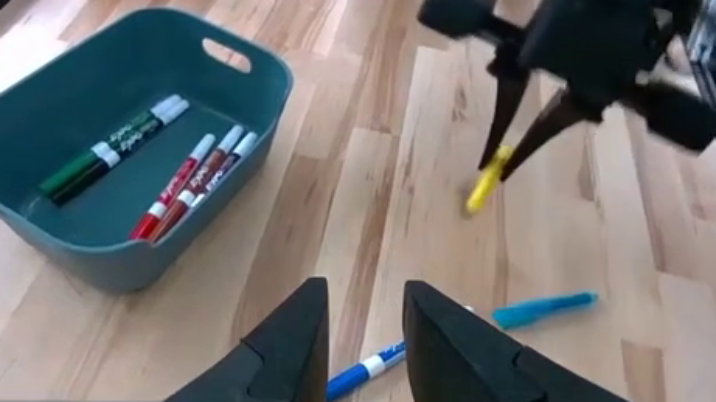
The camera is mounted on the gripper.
Of point (x=499, y=22) and the tilt seen at (x=490, y=185), the lower depth value goes to point (x=499, y=22).
The 3D distance between point (x=291, y=183) and the tilt seen at (x=490, y=185) comes to 0.154 meters.
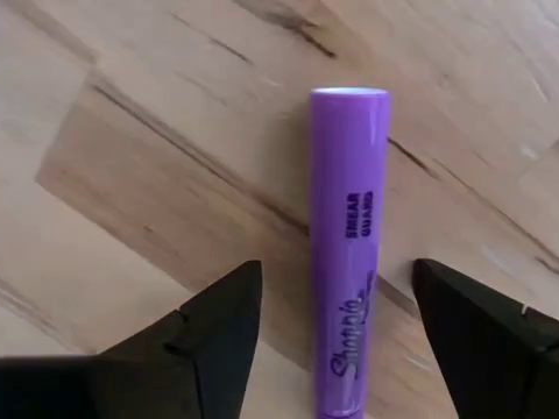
The 3D distance between point (x=530, y=263) and the purple marker seen at (x=349, y=250) comes to 0.056 meters.
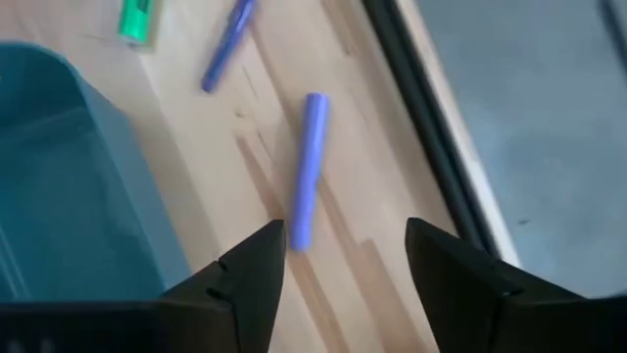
The 3D distance between point (x=108, y=126) and the purple marker seen at (x=306, y=168) comes to 0.129 meters.
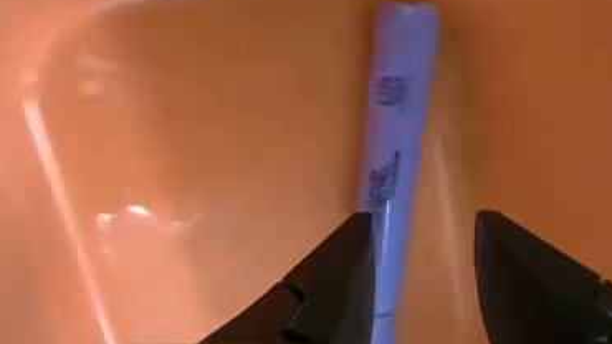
The 3D distance between the light purple marker seen at (x=391, y=157) and point (x=50, y=174) comes to 0.091 meters.
